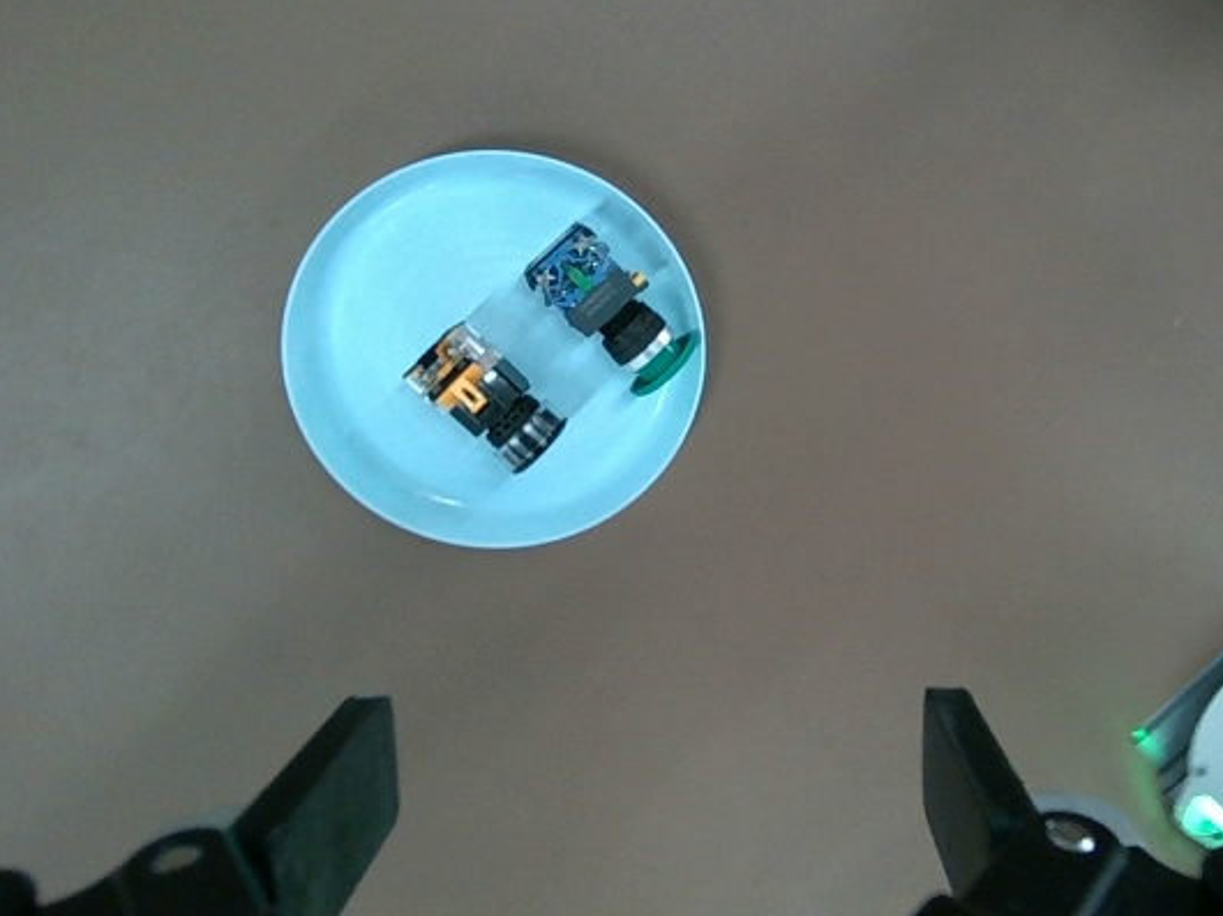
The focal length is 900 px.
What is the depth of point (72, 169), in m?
0.36
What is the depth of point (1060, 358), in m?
0.48
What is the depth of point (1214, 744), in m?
0.55
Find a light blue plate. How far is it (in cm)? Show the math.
Pixel: (428, 252)
Edge pixels: (493, 151), (493, 547)
Size in the image = 547 - 151 = 396 px
True size ≈ 18.5 cm
Distance from the camera = focal length · true size / size in the image = 900 · 18.5 / 396 = 42.0 cm
